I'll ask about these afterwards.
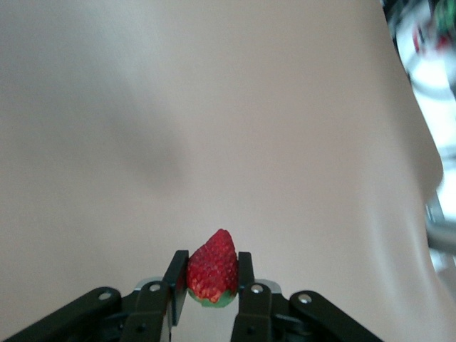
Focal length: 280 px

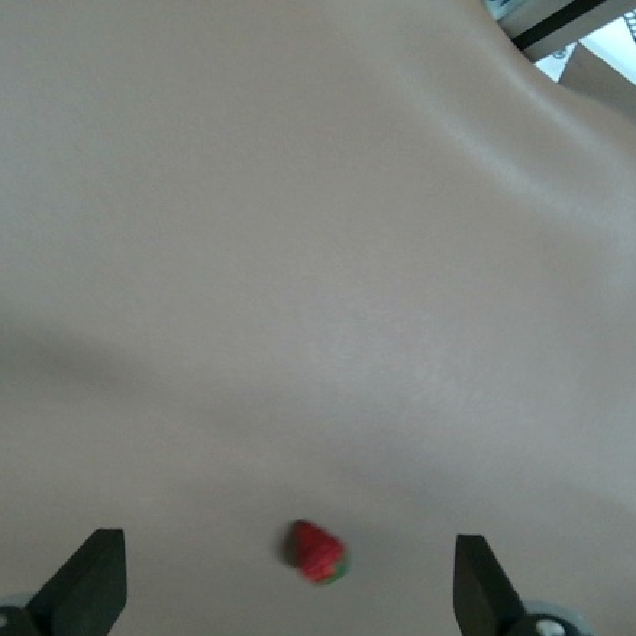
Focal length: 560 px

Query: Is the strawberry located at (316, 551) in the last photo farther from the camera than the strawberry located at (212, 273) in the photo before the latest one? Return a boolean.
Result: true
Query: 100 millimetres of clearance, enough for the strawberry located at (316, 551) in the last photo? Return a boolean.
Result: true
